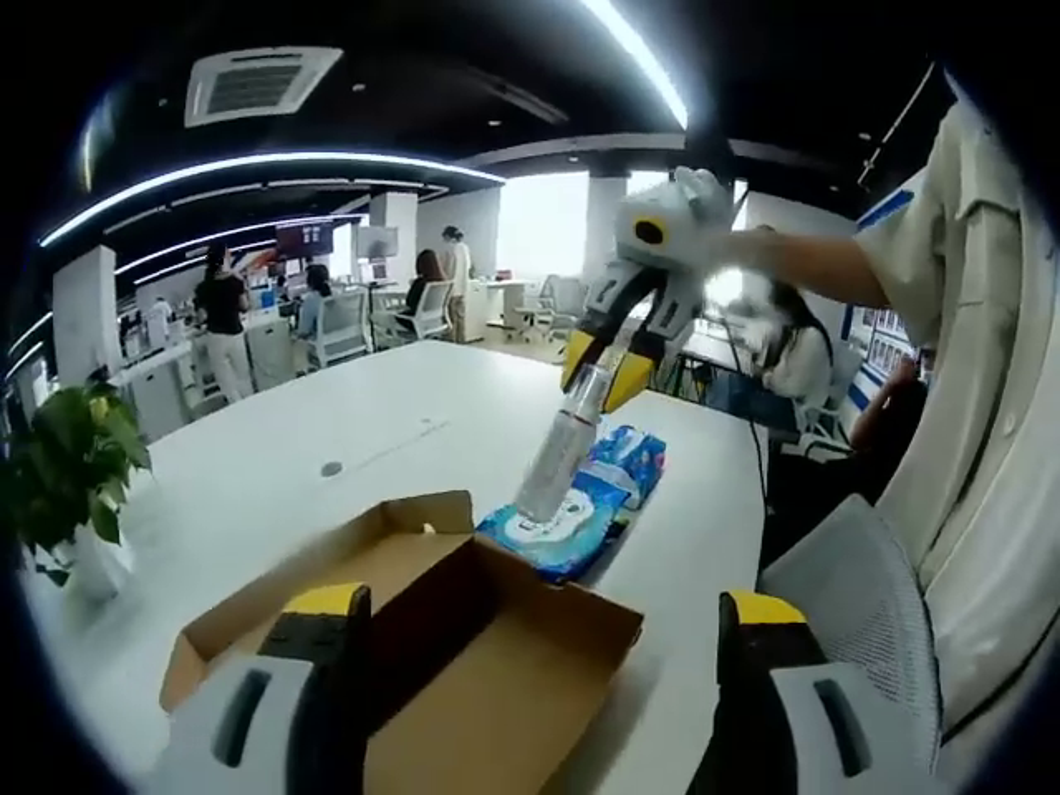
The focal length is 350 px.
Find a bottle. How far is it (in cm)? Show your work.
Location: (572, 434)
Edges: (530, 519), (604, 368)
Apparent size = √((604 − 530)² + (519 − 368)²) = 168 px
True size ≈ 12.4 cm
Depth = focal length × true size ÷ apparent size = 350 × 12.4 ÷ 168 = 25.8 cm
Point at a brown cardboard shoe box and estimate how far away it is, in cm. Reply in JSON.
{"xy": [517, 655], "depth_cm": 26.3}
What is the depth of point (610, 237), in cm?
399.3
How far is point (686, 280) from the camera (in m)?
0.24
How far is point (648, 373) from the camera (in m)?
0.24
